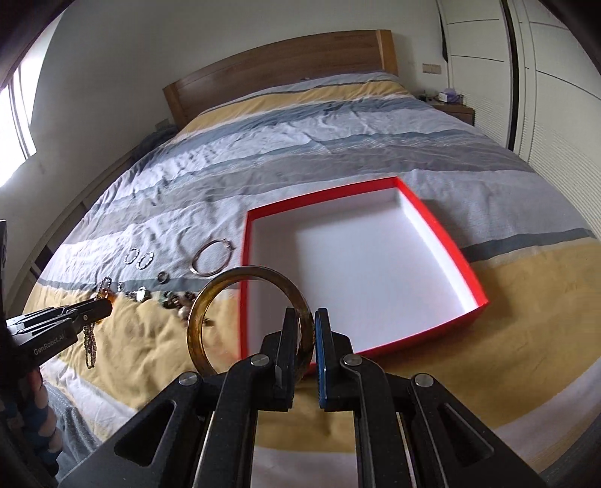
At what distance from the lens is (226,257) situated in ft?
0.999

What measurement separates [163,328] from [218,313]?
0.263 feet

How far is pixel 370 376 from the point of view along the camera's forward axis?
0.066m

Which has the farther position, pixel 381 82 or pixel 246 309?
pixel 381 82

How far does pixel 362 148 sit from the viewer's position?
465 millimetres

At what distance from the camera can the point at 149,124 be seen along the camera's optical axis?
5.050 ft

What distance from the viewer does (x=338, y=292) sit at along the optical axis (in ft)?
0.755

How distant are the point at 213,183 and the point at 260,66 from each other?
1457 millimetres

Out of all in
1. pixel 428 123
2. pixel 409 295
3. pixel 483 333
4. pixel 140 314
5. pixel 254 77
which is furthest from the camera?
pixel 254 77

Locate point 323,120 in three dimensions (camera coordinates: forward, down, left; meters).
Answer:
(0.725, -0.483, -0.065)

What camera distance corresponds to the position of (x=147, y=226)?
0.428m

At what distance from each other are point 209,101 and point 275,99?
0.743 m

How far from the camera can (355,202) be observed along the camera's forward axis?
0.298m

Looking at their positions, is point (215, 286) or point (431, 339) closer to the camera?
point (215, 286)

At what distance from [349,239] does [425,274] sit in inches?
3.94

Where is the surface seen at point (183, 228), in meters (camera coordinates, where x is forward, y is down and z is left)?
(0.379, -0.049, 0.222)

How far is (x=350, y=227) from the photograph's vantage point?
288mm

